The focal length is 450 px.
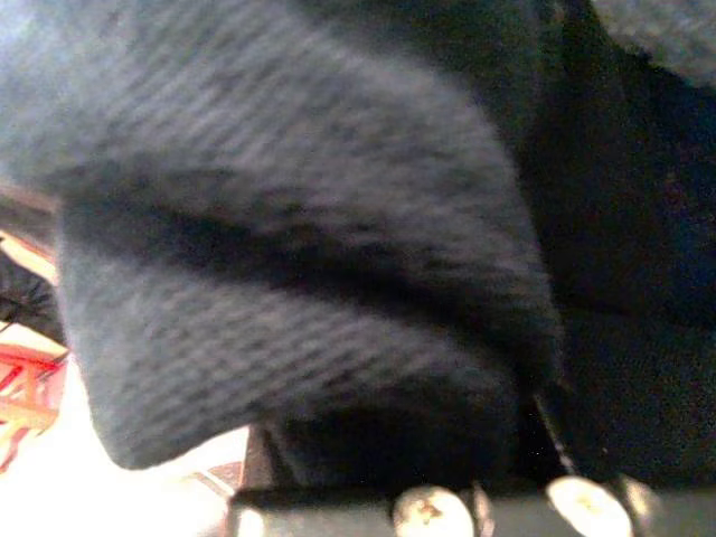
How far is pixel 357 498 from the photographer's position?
57 millimetres

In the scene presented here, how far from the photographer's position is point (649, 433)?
0.07m

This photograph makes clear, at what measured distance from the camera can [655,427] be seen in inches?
2.59

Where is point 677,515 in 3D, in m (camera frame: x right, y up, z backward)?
(0.041, -0.032, -0.058)

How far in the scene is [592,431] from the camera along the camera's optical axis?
6.5cm

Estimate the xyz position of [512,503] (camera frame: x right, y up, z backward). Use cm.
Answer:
(2.0, -3.1, -5.7)

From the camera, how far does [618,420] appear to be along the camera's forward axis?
0.216 feet

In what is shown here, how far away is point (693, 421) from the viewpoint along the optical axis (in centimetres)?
6.6

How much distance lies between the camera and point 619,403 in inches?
2.60

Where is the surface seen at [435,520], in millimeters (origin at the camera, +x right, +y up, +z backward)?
(10, -32, -55)

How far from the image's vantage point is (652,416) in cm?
6.6

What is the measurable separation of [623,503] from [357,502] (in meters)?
0.04

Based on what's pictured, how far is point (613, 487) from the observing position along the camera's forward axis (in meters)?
0.06
